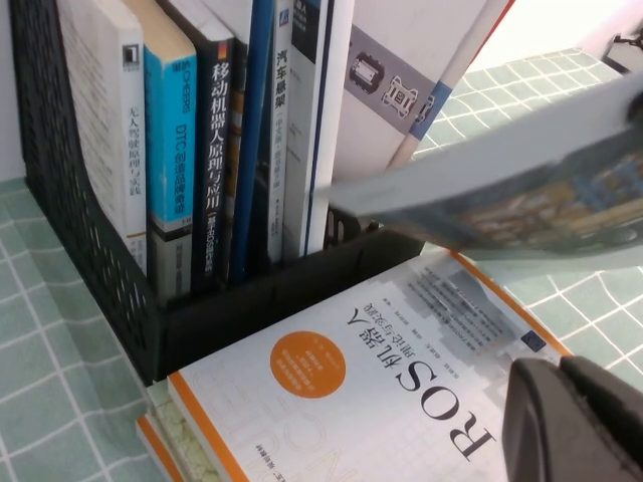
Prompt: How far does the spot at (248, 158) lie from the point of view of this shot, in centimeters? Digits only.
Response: 36.9

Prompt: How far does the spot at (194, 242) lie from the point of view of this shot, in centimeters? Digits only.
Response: 40.8

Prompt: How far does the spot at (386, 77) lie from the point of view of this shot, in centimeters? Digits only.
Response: 48.4

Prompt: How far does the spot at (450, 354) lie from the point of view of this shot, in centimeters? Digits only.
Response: 44.8

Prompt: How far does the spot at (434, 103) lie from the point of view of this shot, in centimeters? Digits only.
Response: 46.4

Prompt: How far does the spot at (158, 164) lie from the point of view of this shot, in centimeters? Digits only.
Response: 35.7

